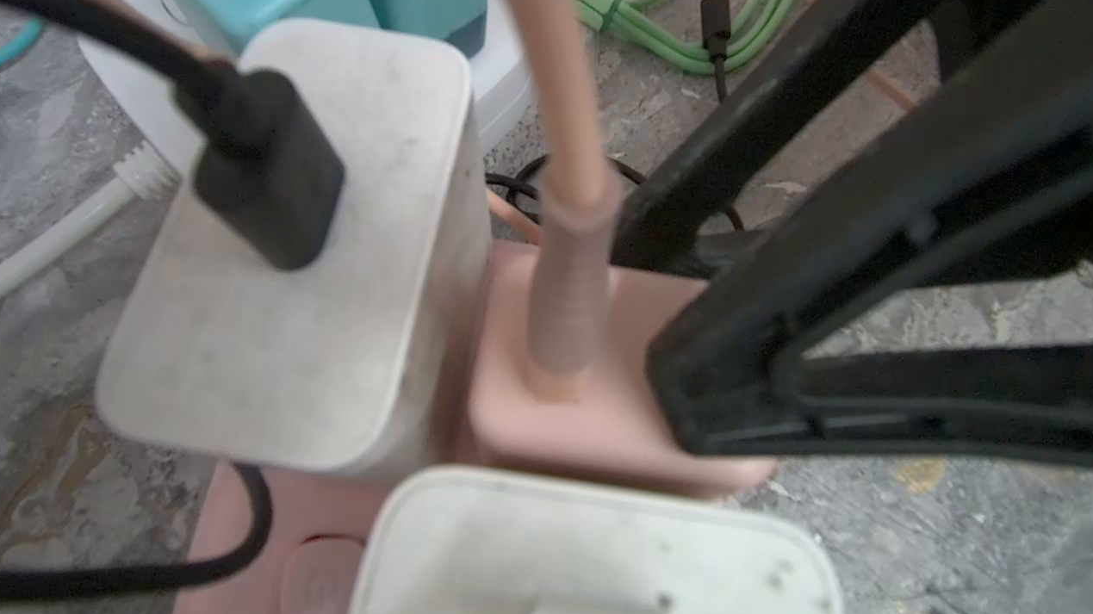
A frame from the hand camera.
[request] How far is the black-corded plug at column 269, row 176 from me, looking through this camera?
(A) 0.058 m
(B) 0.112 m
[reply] (A) 0.058 m
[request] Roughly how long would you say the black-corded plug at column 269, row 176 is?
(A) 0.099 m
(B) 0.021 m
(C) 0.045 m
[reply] (B) 0.021 m
